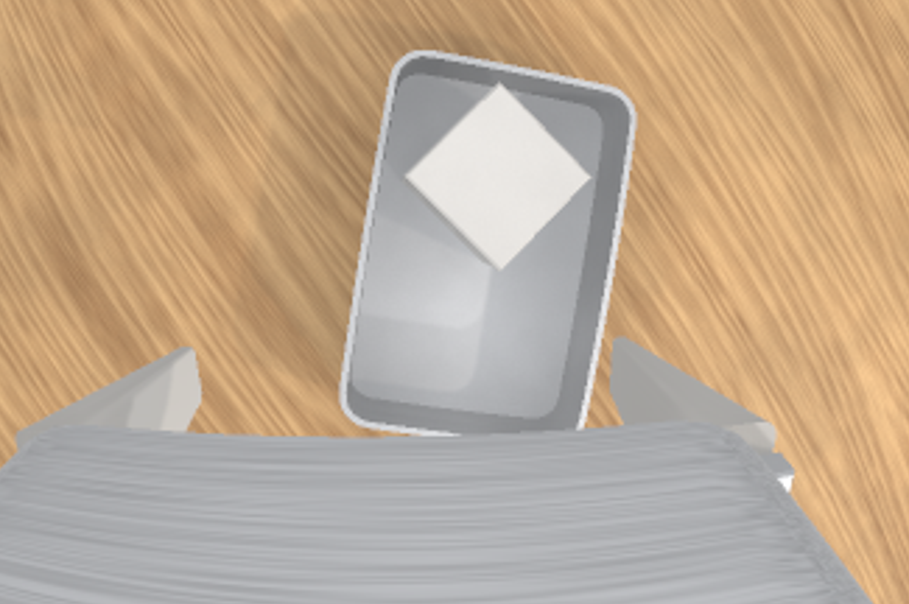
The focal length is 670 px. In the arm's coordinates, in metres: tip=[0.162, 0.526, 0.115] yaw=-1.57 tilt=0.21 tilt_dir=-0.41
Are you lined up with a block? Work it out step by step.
Block: pixel (496, 177)
Going straight down, the gripper lands at: (393, 302)
Gap right in the image ≈ 0.032 m
Gap up in the image ≈ 0.043 m
Image right, in the arm's axes = (cos(yaw), sin(yaw)) = (cos(-1.57), sin(-1.57)) = (0.001, -1.000)
Image up, in the arm's axes = (-sin(yaw), cos(yaw)) = (1.000, 0.001)
Move = gap right × image right + gap up × image up = 0.032 × (0.001, -1.000) + 0.043 × (1.000, 0.001) = (0.043, -0.032) m
Goal = tip + move = (0.162, 0.526) + (0.043, -0.032) = (0.205, 0.494) m
Distance to move = √(0.043² + (-0.032)²) = 0.054 m
Lined up (within 0.02 m)? 0.054 ≥ 0.02, so no
